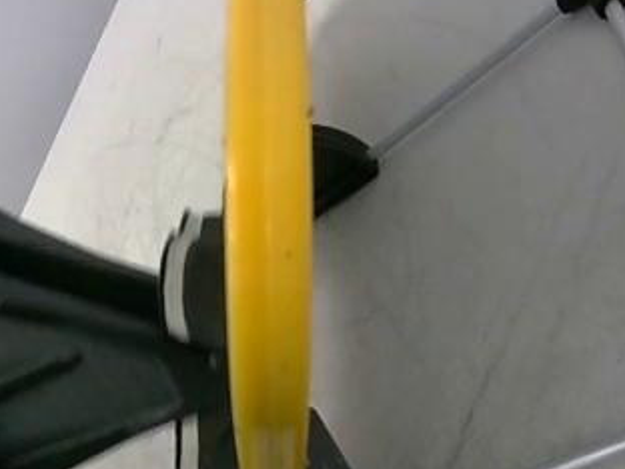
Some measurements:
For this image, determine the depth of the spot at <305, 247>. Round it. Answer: 6 cm
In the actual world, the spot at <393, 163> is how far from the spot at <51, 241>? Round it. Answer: 15 cm
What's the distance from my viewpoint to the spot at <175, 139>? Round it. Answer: 49 cm
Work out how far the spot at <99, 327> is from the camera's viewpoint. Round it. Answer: 17 cm
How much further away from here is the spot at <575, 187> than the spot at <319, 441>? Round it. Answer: 11 cm
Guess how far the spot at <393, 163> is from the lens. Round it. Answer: 30 cm
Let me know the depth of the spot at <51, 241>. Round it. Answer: 19 cm
